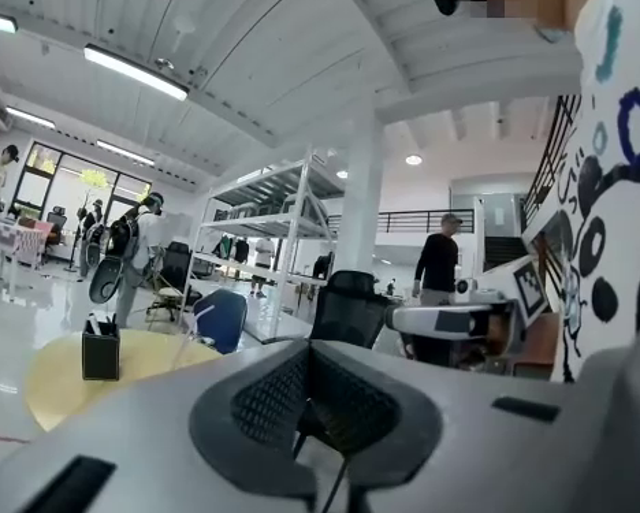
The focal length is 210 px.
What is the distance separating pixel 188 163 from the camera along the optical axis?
3.554m

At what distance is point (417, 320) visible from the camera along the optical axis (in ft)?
0.605

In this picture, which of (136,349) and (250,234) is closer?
(136,349)

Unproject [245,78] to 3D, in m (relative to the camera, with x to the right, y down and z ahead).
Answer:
(-0.797, -1.946, 1.708)

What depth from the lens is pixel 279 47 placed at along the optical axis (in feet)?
4.341

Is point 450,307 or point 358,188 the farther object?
point 358,188

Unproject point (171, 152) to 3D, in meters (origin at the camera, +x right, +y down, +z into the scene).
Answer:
(-2.973, -2.060, 3.249)

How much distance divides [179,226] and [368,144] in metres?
5.282

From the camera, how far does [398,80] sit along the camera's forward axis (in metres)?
1.373

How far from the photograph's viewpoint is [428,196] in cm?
715.5

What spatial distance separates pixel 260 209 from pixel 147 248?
123.2 cm

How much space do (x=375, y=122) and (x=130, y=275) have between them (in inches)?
113.38

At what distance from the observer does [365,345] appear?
123.8 cm

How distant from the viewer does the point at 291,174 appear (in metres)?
1.710

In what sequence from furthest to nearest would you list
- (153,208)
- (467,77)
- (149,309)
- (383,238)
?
1. (383,238)
2. (149,309)
3. (153,208)
4. (467,77)

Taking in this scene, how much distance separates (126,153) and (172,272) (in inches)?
103.55

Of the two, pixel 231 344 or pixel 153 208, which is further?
pixel 153 208

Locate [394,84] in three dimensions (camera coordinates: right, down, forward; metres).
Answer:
(0.690, -1.511, 1.435)

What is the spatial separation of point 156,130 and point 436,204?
845.4cm

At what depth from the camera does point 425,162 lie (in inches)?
274.60

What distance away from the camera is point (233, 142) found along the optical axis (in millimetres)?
3087

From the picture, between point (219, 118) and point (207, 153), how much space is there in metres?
1.744

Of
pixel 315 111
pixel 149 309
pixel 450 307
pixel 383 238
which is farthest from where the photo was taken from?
pixel 383 238
